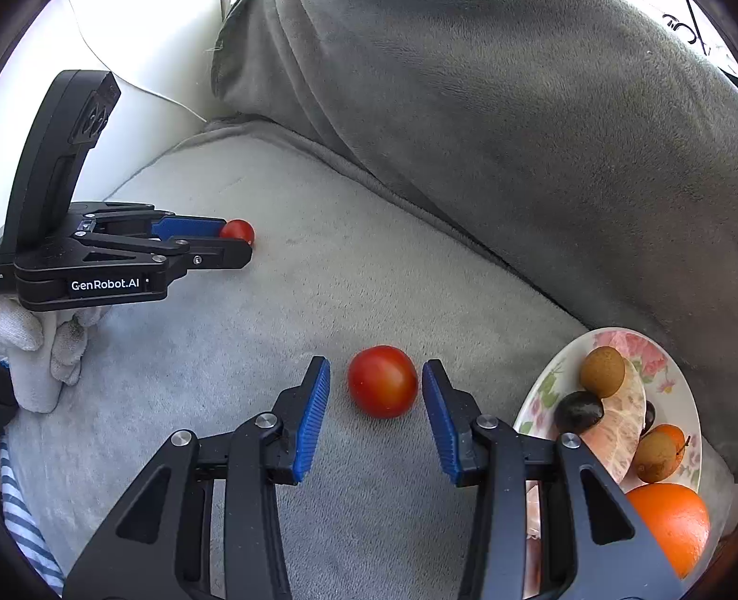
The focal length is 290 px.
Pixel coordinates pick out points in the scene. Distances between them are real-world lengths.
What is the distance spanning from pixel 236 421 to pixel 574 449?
143mm

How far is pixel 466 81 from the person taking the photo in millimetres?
107

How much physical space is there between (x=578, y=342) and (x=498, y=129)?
0.380ft

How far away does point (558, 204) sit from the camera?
12.5 cm

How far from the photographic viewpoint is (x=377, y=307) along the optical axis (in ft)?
0.544

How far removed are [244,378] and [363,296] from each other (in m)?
0.082

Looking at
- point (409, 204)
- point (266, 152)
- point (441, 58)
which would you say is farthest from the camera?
point (266, 152)

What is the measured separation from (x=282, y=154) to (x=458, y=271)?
21.2cm

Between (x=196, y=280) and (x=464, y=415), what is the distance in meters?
0.181

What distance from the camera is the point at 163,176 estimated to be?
253mm

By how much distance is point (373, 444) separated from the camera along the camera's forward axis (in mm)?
124

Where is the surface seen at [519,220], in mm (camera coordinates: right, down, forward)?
(90, -48, 153)

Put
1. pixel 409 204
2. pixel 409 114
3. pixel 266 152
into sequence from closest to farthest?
pixel 409 114 → pixel 409 204 → pixel 266 152

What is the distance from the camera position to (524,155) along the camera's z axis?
119mm

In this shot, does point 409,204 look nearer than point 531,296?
No

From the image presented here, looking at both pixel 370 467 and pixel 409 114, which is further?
pixel 409 114

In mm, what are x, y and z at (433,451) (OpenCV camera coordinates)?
(30, 72, 122)

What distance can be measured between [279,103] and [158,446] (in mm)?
312

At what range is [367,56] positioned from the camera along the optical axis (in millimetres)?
133

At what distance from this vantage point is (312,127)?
0.794 feet

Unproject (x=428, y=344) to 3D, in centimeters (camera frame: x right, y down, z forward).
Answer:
(3.2, 2.4, 15.3)

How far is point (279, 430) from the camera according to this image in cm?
7.5

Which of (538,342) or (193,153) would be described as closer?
(538,342)
